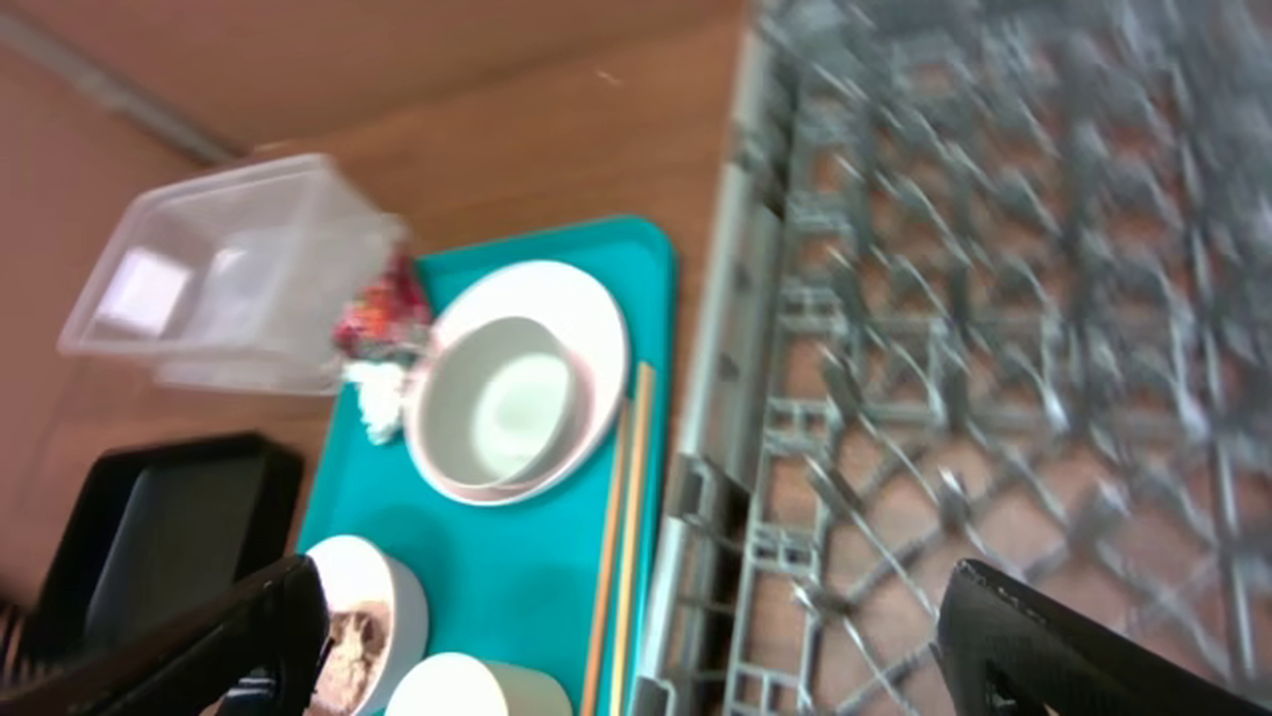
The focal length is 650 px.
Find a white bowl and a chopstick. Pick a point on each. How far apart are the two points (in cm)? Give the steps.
White bowl: at (497, 396), depth ≈ 48.2 cm
Chopstick: at (621, 446), depth ≈ 42.2 cm
Difference in the image plane ≈ 9.7 cm
Depth difference = 48.2 − 42.2 = 6.0 cm
Total distance = √(difference in the image plane² + depth difference²) = √(9.7² + 6.0²) = 11.4 cm
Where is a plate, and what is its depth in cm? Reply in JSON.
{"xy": [545, 291], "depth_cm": 48.7}
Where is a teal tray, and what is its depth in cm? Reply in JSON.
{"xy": [505, 559], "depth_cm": 43.2}
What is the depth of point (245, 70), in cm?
71.6
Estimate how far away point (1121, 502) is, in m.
0.289
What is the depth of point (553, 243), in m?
0.515
